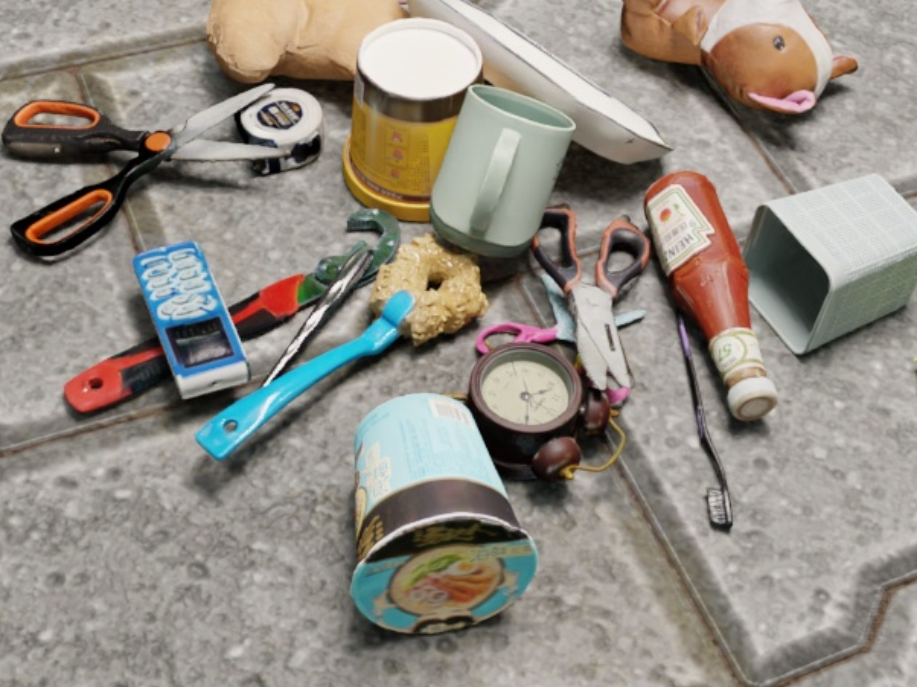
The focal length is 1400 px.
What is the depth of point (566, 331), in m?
0.998
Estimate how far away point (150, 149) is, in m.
1.044
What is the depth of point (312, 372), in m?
0.933
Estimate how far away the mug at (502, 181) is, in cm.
99.9
